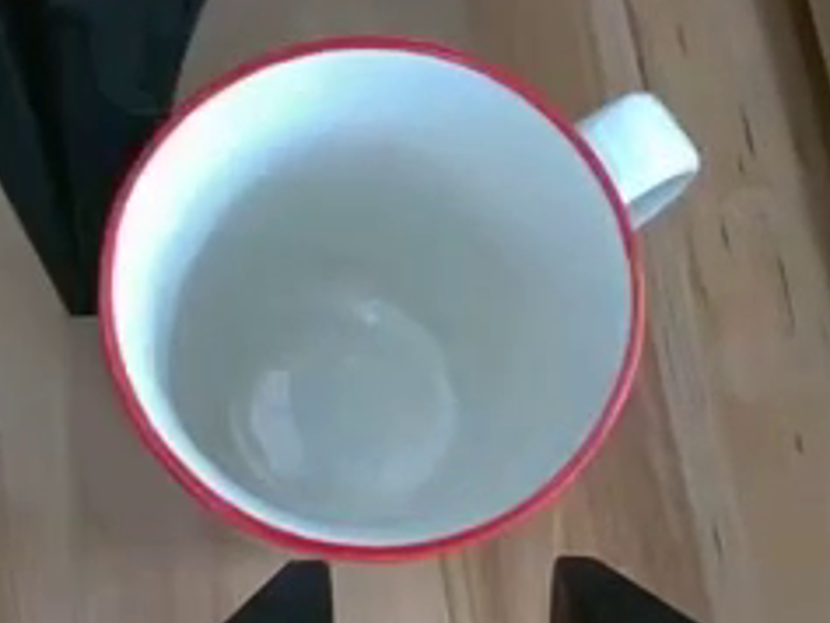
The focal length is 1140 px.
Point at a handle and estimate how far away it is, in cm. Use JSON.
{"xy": [639, 134], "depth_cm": 19.4}
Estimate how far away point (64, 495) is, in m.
0.269
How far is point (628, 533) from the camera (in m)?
0.278
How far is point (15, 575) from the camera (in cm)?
26.4
